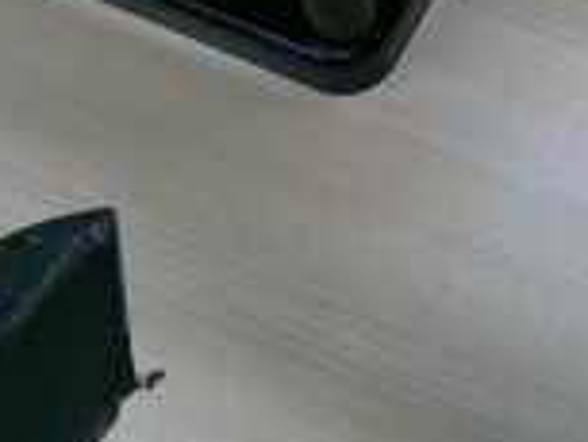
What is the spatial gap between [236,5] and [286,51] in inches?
0.64

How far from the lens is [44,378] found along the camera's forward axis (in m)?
0.078

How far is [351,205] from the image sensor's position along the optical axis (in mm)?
180

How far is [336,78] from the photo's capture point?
7.23 inches

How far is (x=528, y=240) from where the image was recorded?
169 millimetres

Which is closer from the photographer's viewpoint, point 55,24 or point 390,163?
point 390,163

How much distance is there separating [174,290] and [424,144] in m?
0.062

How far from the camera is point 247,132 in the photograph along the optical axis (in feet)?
0.627

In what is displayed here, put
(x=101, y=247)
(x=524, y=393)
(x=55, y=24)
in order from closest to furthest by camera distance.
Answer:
(x=101, y=247)
(x=524, y=393)
(x=55, y=24)

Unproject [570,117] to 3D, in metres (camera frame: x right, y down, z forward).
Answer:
(0.061, -0.023, 0.177)

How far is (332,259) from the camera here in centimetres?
17.6

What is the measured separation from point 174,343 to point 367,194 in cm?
5.0

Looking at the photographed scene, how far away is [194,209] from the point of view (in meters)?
0.186

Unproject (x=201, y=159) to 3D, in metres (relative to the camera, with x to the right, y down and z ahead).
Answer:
(-0.020, -0.014, 0.191)

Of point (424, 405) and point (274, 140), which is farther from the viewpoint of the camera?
point (274, 140)

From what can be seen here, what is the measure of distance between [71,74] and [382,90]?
0.243ft

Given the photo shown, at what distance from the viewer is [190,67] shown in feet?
0.656

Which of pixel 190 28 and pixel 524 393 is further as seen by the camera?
pixel 190 28

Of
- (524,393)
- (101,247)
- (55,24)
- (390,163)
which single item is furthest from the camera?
(55,24)

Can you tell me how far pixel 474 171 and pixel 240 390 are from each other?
2.62 inches

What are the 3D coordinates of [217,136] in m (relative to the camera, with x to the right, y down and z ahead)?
(-0.016, -0.019, 0.192)

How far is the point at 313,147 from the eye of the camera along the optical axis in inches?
7.33

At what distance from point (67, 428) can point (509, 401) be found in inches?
3.94
